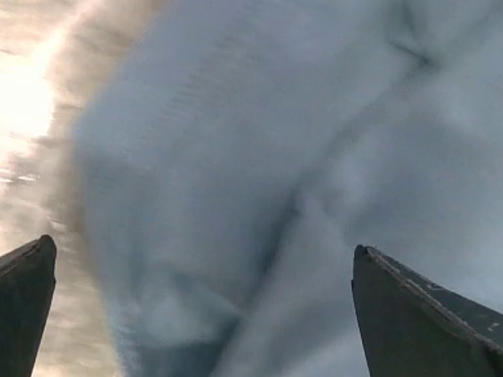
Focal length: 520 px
Left or right of the gripper: the blue cloth at pixel column 393, row 65?
right
